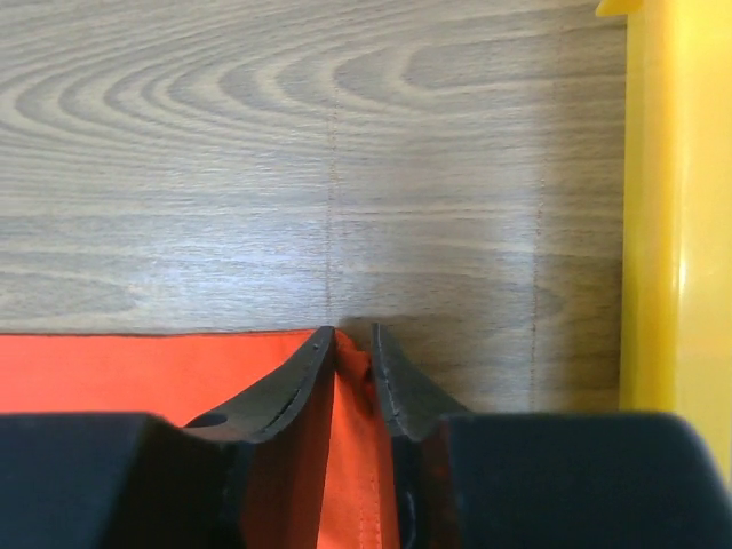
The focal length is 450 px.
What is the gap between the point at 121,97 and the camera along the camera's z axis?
16.6cm

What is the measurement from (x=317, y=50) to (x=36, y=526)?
153 millimetres

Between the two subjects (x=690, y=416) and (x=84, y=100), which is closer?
(x=690, y=416)

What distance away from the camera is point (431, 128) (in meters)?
0.15

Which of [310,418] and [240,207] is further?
[240,207]

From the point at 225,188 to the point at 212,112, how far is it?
27mm

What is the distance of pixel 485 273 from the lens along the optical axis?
0.15 metres

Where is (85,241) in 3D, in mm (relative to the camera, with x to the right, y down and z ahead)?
(-109, -14, 173)

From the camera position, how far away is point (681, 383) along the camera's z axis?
8.2 cm

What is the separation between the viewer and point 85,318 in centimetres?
17.5

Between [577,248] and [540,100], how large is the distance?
48mm

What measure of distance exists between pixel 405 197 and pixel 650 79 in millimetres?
77

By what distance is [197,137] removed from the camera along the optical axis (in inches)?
6.37

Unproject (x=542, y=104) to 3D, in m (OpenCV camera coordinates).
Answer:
(0.054, -0.054, 0.140)

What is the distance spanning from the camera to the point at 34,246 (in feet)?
0.58

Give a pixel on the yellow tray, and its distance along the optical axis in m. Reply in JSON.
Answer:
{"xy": [675, 206], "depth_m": 0.080}

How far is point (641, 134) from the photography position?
0.395ft

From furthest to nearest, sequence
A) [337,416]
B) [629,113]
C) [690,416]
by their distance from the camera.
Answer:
[337,416]
[629,113]
[690,416]
